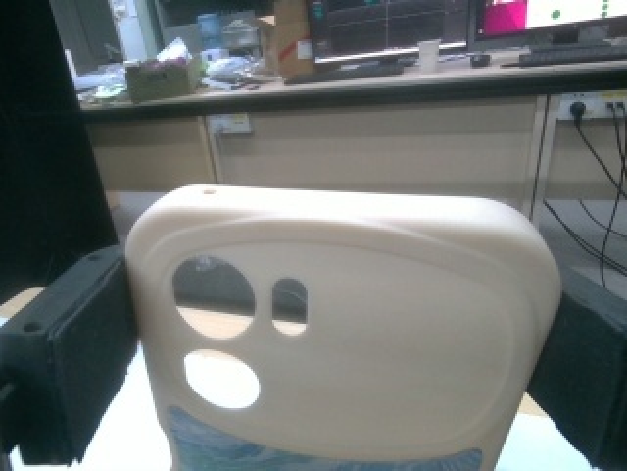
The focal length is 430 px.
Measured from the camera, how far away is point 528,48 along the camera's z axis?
1.626 meters

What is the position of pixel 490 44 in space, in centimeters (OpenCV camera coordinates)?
(68.6, -74.6, 172.3)

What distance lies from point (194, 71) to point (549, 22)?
1.383 meters

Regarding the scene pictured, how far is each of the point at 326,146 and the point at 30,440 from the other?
1603mm

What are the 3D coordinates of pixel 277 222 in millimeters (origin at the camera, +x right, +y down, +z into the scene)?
(-6, -2, 67)

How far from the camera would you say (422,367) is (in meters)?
0.075

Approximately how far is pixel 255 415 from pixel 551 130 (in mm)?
1485

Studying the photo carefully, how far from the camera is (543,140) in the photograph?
1359mm

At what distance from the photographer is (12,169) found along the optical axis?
1.320 metres

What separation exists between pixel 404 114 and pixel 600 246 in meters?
0.901

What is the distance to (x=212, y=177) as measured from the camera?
5.942 ft

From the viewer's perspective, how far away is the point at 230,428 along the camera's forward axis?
8.4 centimetres

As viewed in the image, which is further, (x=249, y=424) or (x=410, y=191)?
(x=410, y=191)

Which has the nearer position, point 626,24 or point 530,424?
point 530,424

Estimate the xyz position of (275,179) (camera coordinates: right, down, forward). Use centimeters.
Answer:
(-16.1, -23.0, 175.2)

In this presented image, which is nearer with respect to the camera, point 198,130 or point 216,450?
point 216,450

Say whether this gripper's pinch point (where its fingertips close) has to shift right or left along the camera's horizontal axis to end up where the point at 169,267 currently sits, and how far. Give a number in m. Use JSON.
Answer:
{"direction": "left", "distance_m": 0.023}

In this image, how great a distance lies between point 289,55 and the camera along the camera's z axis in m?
1.806

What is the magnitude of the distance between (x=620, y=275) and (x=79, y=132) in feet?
6.175

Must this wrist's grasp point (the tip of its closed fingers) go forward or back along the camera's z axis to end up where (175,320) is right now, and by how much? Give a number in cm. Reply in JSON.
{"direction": "back", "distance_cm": 3.6}

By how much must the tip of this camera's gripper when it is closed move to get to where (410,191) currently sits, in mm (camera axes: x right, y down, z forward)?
(355, -170, 1502)

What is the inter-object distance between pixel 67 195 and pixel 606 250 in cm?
194.2

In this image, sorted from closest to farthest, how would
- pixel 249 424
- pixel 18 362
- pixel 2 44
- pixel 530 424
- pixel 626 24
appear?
1. pixel 18 362
2. pixel 249 424
3. pixel 530 424
4. pixel 2 44
5. pixel 626 24

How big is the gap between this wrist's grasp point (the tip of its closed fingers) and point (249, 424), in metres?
0.044

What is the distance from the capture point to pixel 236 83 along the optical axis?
5.660 feet

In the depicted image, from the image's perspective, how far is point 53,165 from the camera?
1341mm

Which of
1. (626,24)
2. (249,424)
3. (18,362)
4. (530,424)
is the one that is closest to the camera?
(18,362)
